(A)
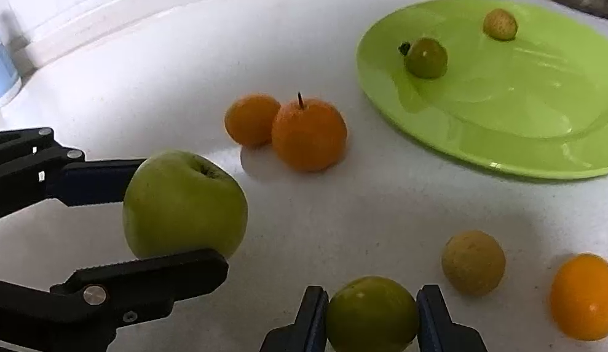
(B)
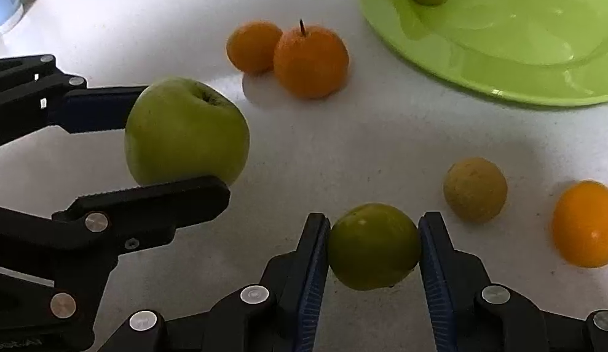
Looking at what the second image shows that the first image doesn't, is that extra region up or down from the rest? Down
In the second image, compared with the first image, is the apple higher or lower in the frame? Higher
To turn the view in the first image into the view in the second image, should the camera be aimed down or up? Down
